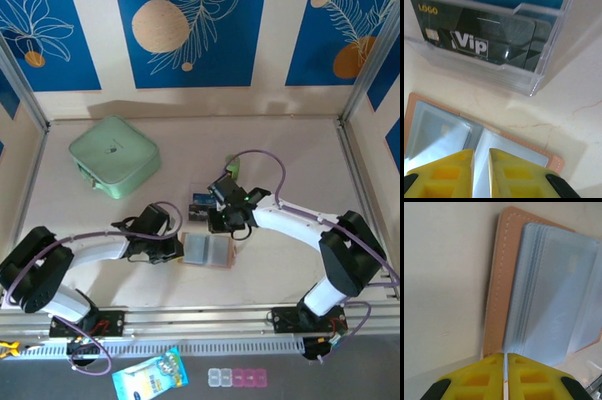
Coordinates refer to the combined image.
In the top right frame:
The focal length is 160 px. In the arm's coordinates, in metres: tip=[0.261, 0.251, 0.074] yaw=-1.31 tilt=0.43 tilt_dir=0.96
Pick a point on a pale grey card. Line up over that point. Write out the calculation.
Pale grey card: pixel (437, 136)
Spot straight below the gripper: (499, 126)
Gap right in the picture ≈ -0.061 m
Gap up in the picture ≈ -0.013 m
Picture right, in the arm's axes = (cos(yaw), sin(yaw)) = (cos(-1.31), sin(-1.31)) = (0.258, -0.966)
Picture up, in the arm's axes = (-sin(yaw), cos(yaw)) = (0.966, 0.258)
Move = gap right * picture right + gap up * picture up = -0.061 * (0.258, -0.966) + (-0.013) * (0.966, 0.258) = (-0.028, 0.056) m
Target = tip + move = (0.261, 0.251) + (-0.028, 0.056) = (0.233, 0.307) m
Length of the move = sqrt((-0.028)^2 + 0.056^2) = 0.063 m
Lined up before moving (within 0.02 m)? 0.063 >= 0.02, so no
